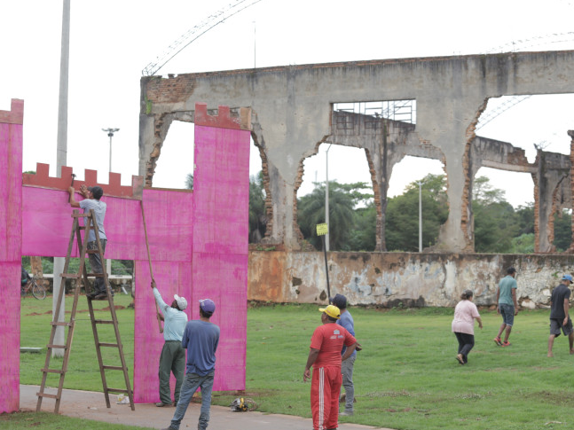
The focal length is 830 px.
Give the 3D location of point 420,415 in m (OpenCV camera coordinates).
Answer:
(1.80, 2.72, 11.20)

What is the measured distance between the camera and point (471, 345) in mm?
15735

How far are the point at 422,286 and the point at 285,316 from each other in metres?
4.47

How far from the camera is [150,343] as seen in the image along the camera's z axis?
12698 mm

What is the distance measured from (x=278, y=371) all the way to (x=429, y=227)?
153 feet

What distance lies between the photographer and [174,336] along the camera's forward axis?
11901 millimetres

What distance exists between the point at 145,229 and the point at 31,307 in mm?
17171

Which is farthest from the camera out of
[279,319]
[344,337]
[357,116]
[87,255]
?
[357,116]

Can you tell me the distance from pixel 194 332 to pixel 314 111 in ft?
63.5

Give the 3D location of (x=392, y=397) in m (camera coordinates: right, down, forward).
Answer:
(1.62, 2.80, 12.68)

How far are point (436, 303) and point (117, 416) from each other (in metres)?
16.6

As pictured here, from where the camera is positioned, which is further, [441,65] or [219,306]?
[441,65]

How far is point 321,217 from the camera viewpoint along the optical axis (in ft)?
203

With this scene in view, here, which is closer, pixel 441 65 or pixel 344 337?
pixel 344 337

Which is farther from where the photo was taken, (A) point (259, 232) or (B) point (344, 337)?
(A) point (259, 232)

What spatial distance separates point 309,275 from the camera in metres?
28.0

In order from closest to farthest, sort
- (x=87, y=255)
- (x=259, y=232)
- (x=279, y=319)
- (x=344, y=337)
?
(x=344, y=337), (x=87, y=255), (x=279, y=319), (x=259, y=232)

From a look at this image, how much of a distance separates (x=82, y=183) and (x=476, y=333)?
10956 millimetres

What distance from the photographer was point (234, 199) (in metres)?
13.7

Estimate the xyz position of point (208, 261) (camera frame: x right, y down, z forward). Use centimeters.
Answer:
(-126, 76, 1336)

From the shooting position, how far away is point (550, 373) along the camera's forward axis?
14.1 m

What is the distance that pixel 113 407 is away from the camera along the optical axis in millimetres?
11949

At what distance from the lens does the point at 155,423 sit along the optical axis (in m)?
10.6
